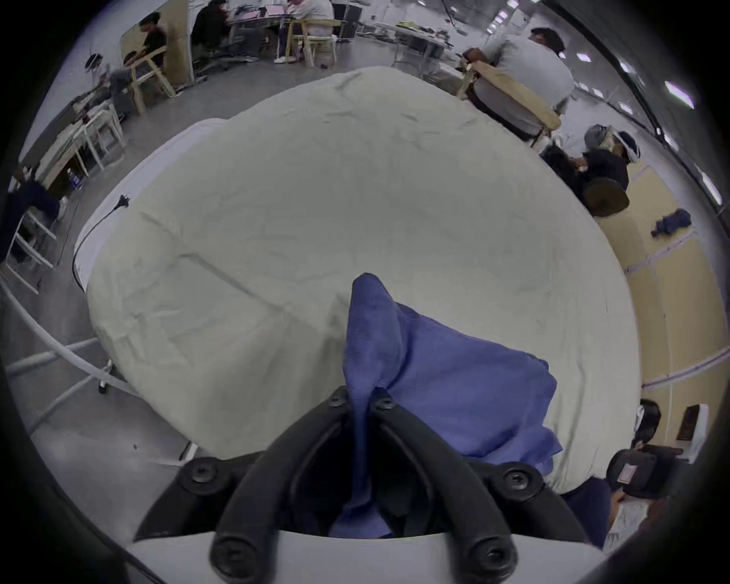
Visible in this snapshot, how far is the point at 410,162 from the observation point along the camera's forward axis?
0.280 metres

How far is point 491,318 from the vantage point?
0.735 ft

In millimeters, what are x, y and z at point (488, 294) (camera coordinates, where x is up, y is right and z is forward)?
(-2, 149, 234)

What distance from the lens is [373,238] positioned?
0.708ft

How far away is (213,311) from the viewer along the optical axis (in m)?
0.152

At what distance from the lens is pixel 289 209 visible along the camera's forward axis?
202 millimetres

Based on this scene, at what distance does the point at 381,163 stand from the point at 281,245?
0.601 feet

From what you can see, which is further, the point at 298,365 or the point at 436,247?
the point at 436,247

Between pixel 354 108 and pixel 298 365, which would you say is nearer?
pixel 298 365

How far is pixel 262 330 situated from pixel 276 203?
0.130 m

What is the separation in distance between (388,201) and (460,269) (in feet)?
0.378

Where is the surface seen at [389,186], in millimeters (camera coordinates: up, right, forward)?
(134, 30, 249)

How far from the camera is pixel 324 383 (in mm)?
160

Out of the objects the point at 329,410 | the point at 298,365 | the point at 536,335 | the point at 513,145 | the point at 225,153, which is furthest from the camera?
the point at 513,145

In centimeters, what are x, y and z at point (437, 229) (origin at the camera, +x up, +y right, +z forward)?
(7.7, 8.7, 24.5)

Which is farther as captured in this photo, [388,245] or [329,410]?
[388,245]

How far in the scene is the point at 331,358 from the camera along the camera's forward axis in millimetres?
168

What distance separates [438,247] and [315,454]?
0.229 meters

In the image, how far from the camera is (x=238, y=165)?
205mm

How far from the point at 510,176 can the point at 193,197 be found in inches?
23.19

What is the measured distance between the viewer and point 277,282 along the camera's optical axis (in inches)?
6.90

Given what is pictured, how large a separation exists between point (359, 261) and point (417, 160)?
0.212m

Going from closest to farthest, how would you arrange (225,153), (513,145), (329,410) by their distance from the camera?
(329,410) → (225,153) → (513,145)
